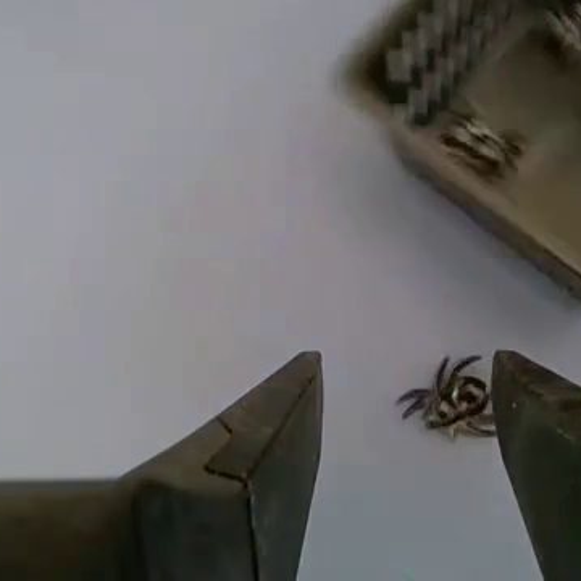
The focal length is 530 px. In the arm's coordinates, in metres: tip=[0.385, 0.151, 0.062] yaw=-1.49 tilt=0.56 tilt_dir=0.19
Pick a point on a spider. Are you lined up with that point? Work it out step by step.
Spider: pixel (454, 401)
Going straight down, the gripper lands at: (405, 384)
Offset right in the image ~ 0.016 m
Offset up in the image ~ -0.005 m
Image right, in the arm's axes = (cos(yaw), sin(yaw)) = (cos(-1.49), sin(-1.49)) = (0.081, -0.997)
Image up, in the arm's axes = (-sin(yaw), cos(yaw)) = (0.997, 0.081)
Move = offset right * image right + offset up * image up = 0.016 * (0.081, -0.997) + (-0.005) * (0.997, 0.081) = (-0.004, -0.016) m
Goal = tip + move = (0.385, 0.151) + (-0.004, -0.016) = (0.381, 0.135) m
Length of the move = sqrt((-0.004)**2 + (-0.016)**2) = 0.016 m
Lined up (within 0.02 m)? 0.016 < 0.02, so yes
